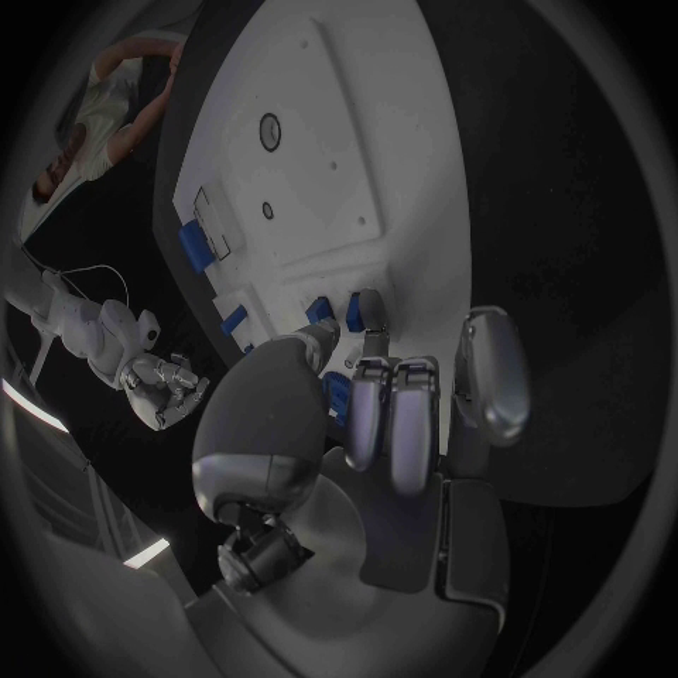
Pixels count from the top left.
Question: Depth-wise, the spot at 387,189 or the small blue peg at 352,304: which comes first?
Answer: spot at 387,189

Question: So which is further, the spot at 438,319 or the spot at 363,125?
Answer: spot at 438,319

Question: Is the spot at 324,242 farther from the camera than the spot at 410,222, or is it the other way around?
Answer: spot at 324,242

Question: What's the z-distance of the spot at 335,290 from the camera? (Unit: centimetres)
Answer: 15.3

Question: distance from camera to the spot at 452,167? (Unit: centimetres)
Answer: 7.5

